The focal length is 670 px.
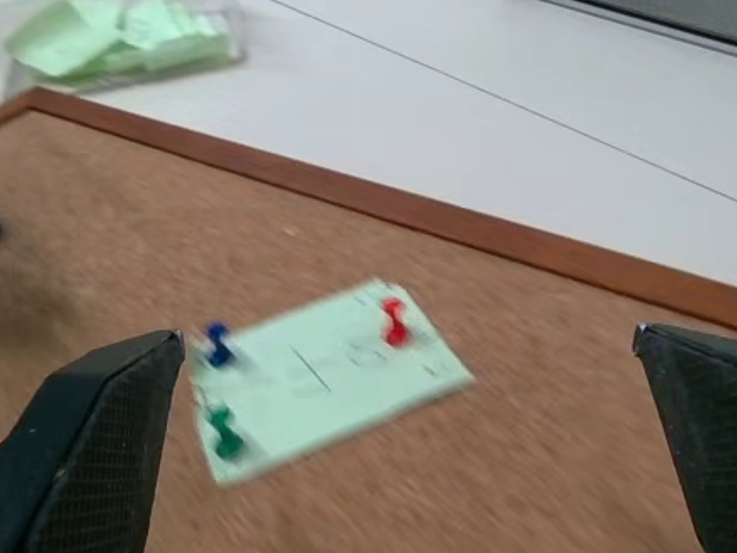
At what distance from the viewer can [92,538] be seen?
0.067 metres

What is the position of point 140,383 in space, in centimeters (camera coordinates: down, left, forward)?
(1.4, 2.9, 8.3)

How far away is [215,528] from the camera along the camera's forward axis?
0.159 m

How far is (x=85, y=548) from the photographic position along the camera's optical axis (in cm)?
6.5

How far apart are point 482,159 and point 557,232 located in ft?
0.190

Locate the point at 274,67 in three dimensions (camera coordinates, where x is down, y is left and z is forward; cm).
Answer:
(-11.9, 5.3, 38.0)

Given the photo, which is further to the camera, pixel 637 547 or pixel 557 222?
pixel 557 222

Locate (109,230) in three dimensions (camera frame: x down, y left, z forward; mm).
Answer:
(-18, 100, 255)

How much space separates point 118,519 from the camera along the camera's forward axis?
0.073 metres

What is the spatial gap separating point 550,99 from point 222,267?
186 millimetres

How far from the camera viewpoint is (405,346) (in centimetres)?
19.9

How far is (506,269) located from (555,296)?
1.9cm

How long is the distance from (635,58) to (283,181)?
20.6cm

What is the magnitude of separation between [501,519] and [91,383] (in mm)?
112

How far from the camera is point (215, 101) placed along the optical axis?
1.160 feet

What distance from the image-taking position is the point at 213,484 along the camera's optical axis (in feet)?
0.552

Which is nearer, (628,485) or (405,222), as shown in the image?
(628,485)

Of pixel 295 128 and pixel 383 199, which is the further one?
pixel 295 128

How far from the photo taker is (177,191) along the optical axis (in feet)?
0.897

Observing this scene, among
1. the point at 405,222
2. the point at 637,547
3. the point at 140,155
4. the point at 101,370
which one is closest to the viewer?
the point at 101,370

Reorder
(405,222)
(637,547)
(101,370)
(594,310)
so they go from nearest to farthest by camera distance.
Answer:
(101,370) → (637,547) → (594,310) → (405,222)

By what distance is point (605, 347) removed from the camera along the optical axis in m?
0.194

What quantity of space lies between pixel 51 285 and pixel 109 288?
2.3 centimetres
